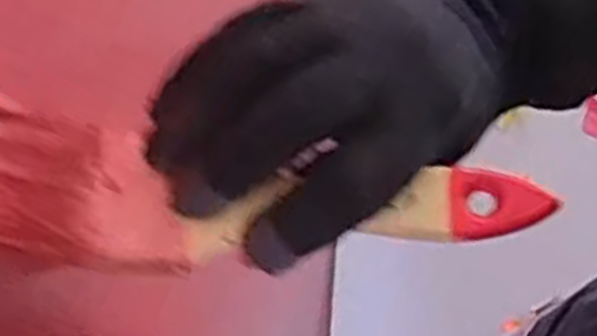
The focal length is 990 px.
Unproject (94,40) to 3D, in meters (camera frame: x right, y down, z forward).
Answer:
(-0.316, -0.198, 1.566)

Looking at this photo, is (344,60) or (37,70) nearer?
(344,60)

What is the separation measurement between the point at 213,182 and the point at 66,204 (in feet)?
0.169

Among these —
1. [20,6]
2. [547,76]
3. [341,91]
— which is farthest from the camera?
[20,6]

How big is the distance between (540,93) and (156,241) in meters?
0.174

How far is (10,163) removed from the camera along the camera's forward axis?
31.9cm

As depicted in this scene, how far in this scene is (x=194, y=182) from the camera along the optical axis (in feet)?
1.012

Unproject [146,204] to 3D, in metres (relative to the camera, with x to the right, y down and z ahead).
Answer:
(-0.049, 0.012, 0.322)

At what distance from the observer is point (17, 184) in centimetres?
31.9

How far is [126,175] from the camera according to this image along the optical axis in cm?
32.5

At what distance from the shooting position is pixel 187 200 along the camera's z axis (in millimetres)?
311

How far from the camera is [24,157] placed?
322 millimetres

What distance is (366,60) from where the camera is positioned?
30.0 cm

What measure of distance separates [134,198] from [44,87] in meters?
1.293

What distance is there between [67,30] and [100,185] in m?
1.284

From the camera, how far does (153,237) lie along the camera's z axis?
0.317 m

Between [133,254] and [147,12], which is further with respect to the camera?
[147,12]

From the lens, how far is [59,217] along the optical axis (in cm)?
32.0

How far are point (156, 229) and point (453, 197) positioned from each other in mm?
95

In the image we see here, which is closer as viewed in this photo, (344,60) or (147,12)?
(344,60)

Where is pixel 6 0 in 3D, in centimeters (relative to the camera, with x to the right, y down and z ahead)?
(-44.0, -25.3, 153.0)

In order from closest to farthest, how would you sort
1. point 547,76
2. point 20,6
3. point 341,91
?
point 341,91, point 547,76, point 20,6

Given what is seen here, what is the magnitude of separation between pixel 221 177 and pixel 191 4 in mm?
1346
